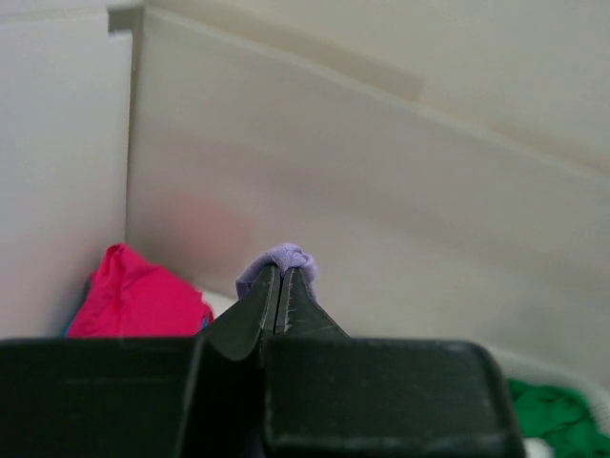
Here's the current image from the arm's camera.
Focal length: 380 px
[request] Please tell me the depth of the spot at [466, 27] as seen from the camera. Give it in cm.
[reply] 56.3 cm
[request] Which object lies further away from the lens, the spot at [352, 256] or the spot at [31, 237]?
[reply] The spot at [352, 256]
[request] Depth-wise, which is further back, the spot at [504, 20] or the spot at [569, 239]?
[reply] The spot at [569, 239]
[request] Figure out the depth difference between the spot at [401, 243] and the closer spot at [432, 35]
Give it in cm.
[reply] 19.9 cm
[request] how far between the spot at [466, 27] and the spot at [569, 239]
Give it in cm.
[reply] 44.9 cm
